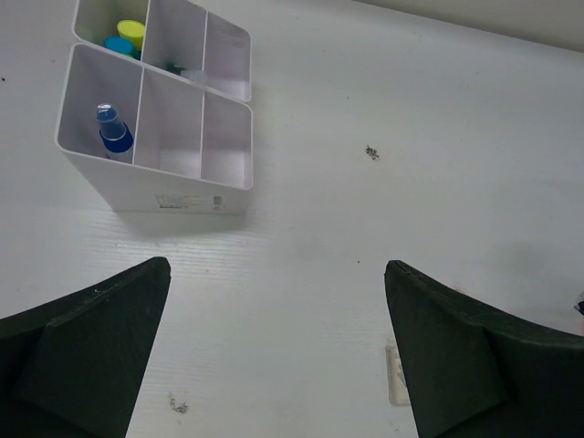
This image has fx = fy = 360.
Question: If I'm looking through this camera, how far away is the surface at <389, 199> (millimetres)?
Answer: 438 millimetres

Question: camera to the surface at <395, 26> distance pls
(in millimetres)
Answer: 533 millimetres

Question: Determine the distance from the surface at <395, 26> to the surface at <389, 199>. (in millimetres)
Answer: 287 millimetres

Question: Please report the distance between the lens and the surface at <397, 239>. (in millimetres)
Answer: 423 millimetres

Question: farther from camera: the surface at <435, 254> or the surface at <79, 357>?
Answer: the surface at <435, 254>

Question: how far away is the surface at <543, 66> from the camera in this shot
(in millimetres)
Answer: 570 millimetres

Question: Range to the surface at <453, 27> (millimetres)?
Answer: 557 millimetres

